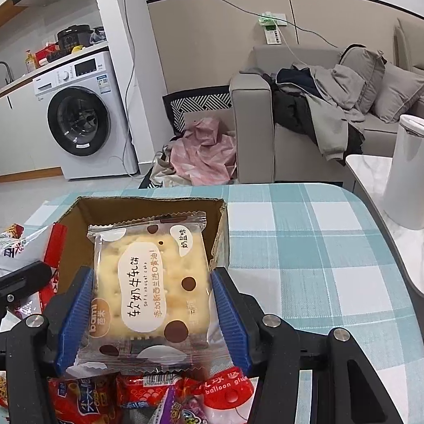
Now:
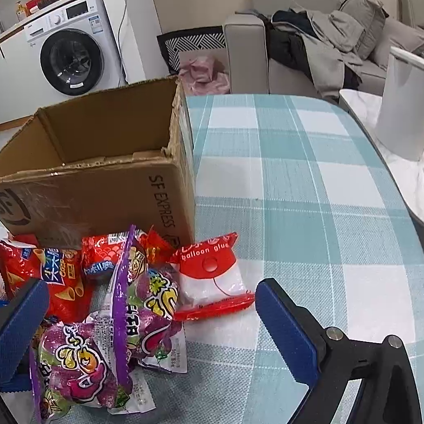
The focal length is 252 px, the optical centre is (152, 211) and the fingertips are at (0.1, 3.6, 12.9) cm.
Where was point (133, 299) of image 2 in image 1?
out of view
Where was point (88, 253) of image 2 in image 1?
[122, 391]
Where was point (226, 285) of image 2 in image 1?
[245, 412]
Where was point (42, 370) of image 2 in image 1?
out of view
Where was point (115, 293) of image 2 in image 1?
out of view
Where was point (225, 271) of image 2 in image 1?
[245, 401]
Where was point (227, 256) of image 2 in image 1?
[246, 388]
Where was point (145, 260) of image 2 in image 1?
[181, 407]
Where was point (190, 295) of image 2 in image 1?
out of view
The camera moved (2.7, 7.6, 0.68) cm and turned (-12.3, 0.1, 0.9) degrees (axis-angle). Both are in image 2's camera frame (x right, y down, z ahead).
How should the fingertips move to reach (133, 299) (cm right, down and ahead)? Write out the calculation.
Match in image 1: out of view, so can't triangulate
Depth ≈ 14.1 cm
Right of the camera ≈ -1.1 cm
Down from the camera ≈ 5.2 cm
Offset = (right, down, depth) − fingertips = (-1.1, 5.2, 14.1) − (0.1, 3.6, 12.9) = (-1.2, 1.6, 1.2) cm
Between the fingers? maybe
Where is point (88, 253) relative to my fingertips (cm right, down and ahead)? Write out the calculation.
Match in image 1: (122, 391)
Lens distortion: too large to triangulate
Depth ≈ 18.5 cm
Right of the camera ≈ -4.9 cm
Down from the camera ≈ 3.2 cm
Offset = (right, down, depth) − fingertips = (-4.9, 3.2, 18.5) − (0.1, 3.6, 12.9) = (-5.0, -0.4, 5.6) cm
Between the fingers? no
